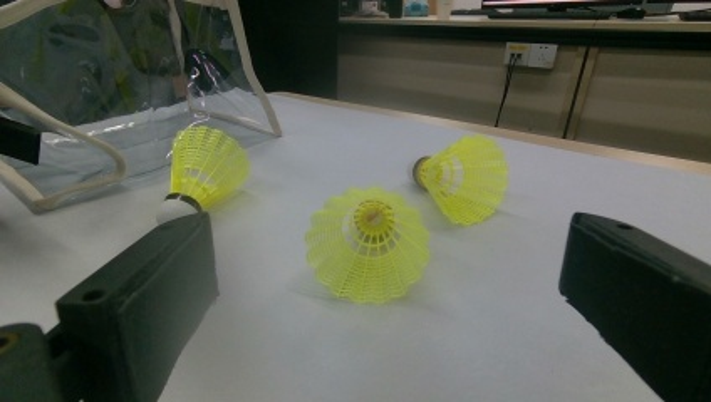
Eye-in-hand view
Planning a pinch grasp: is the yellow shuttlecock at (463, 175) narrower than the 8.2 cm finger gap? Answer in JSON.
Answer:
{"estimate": true}
